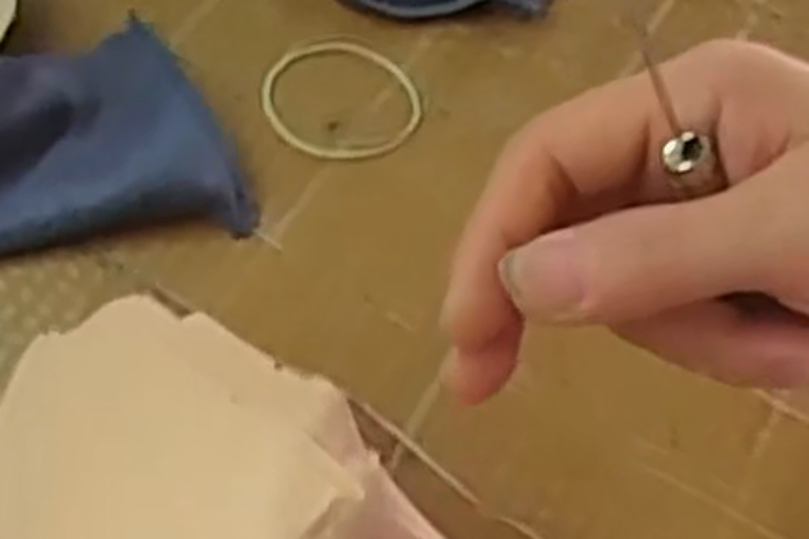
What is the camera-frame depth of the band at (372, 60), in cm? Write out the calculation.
Edge pixels: (259, 101), (423, 101)
True size across the view ≈ 5.9 cm
Size in pixels = 423 - 259 = 164 px
Focal length ≈ 1260 px
Distance from the camera = focal length * true size / size in pixels = 1260 * 5.9 / 164 = 45.3 cm
